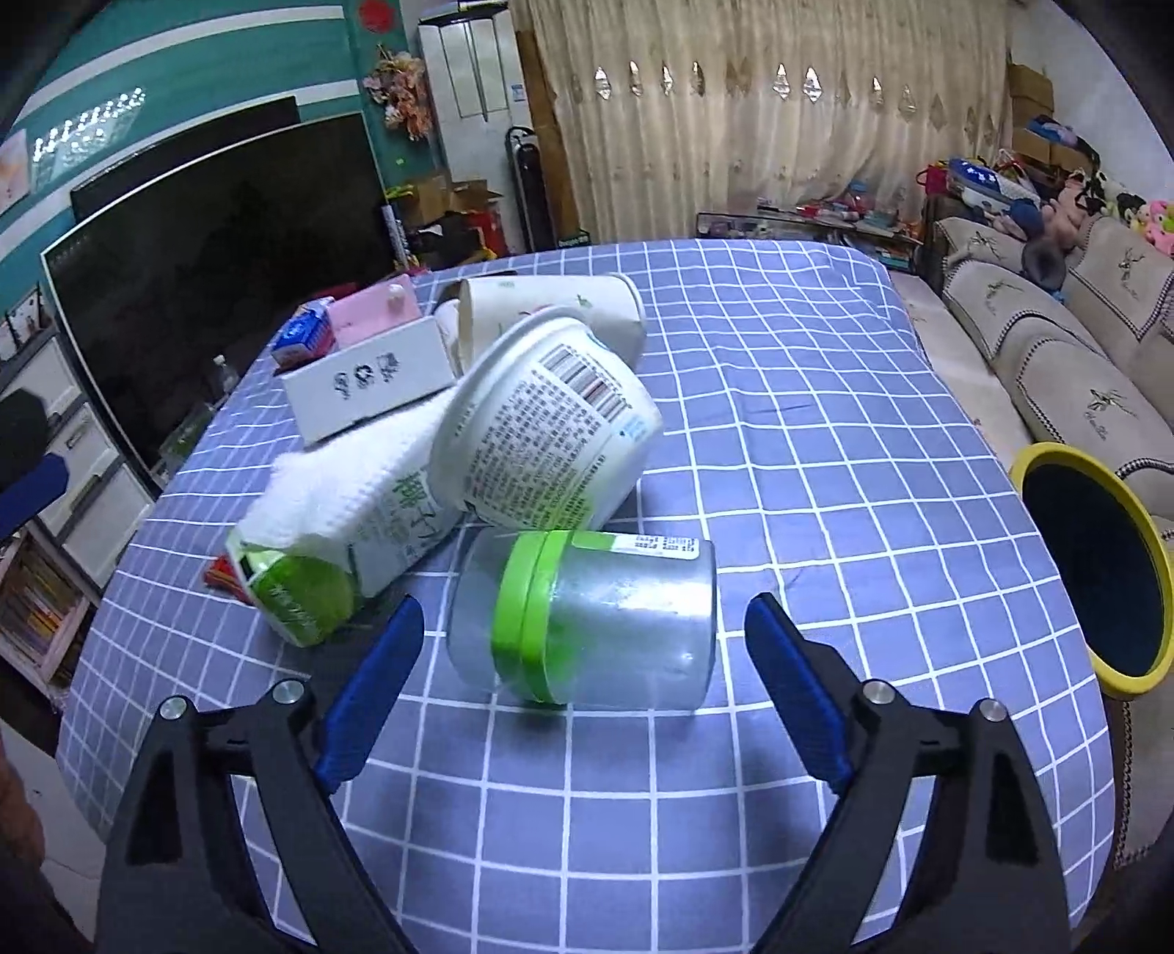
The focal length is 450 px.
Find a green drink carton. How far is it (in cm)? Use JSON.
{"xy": [331, 558], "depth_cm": 14.0}
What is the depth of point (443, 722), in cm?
13.2
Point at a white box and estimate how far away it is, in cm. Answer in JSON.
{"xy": [367, 390], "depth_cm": 16.3}
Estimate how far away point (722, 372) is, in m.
0.252
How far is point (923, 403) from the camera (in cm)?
21.1
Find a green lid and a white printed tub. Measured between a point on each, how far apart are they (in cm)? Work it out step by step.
Green lid: pixel (528, 612), depth ≈ 10.9 cm
White printed tub: pixel (544, 434), depth ≈ 13.2 cm
Gap in the image plane ≈ 4.7 cm
Depth gap = 13.2 - 10.9 = 2.3 cm
Total distance = sqrt(gap in the image plane^2 + depth gap^2) = sqrt(4.7^2 + 2.3^2) = 5.2 cm
